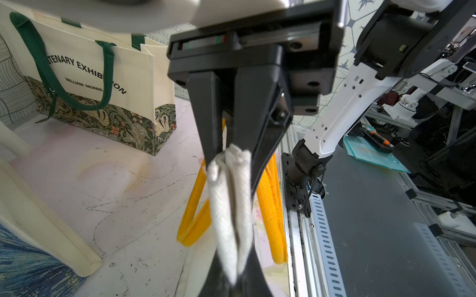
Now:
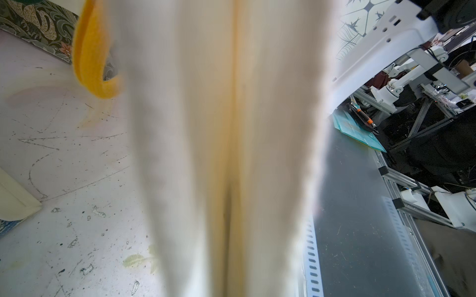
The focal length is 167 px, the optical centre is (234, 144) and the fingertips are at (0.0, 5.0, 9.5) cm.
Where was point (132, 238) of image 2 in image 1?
[169, 286]
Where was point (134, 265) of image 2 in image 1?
out of view
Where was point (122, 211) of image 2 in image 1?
[160, 262]
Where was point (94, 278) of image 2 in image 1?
out of view
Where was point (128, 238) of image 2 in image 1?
[166, 286]
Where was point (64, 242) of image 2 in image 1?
[119, 293]
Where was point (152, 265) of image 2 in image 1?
out of view
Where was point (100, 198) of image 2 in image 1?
[143, 252]
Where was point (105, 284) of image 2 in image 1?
out of view
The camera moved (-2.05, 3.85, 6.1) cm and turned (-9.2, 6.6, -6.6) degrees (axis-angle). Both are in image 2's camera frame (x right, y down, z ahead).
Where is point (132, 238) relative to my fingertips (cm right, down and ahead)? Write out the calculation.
In image 1: (169, 286)
Lens distortion: small
Without the rotation = (169, 286) rotated by (9.2, -6.6, 6.6) degrees = (141, 243)
Shift in x = 141 − 132 = 9 px, too small to triangulate
Depth by eye ≈ 24.7 cm
Right of the camera ≈ -15.1 cm
Down from the camera ≈ 13.1 cm
From the fingertips = (right, down, depth) − fingertips = (-15.1, 13.1, 24.7) − (0.0, 5.0, 9.5) = (-15.1, 8.1, 15.2) cm
Between the fingers? no
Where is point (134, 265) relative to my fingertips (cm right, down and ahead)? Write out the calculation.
In image 1: out of view, so can't triangulate
Depth by eye ≈ 23.3 cm
Right of the camera ≈ -13.9 cm
Down from the camera ≈ 15.8 cm
From the fingertips = (right, down, depth) − fingertips = (-13.9, 15.8, 23.3) − (0.0, 5.0, 9.5) = (-13.9, 10.8, 13.8) cm
Between the fingers? no
